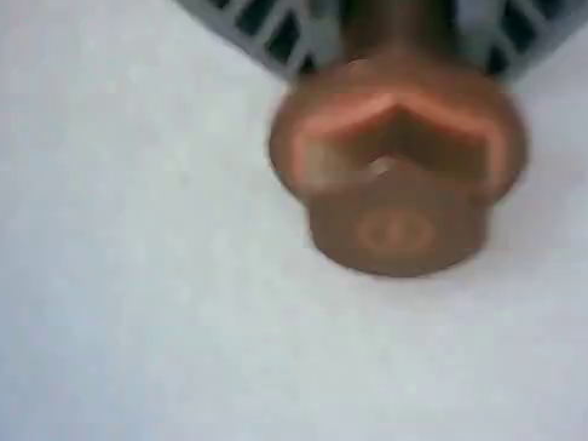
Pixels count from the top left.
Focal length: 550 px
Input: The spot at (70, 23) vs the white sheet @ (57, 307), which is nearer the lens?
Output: The spot at (70, 23)
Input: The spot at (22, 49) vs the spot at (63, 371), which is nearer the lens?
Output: The spot at (22, 49)
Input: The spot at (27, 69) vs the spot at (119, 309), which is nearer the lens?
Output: The spot at (27, 69)
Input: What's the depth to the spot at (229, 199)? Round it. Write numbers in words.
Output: Eleven centimetres
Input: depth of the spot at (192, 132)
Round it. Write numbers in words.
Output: Ten centimetres
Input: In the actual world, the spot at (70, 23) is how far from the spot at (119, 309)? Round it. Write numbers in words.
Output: Six centimetres
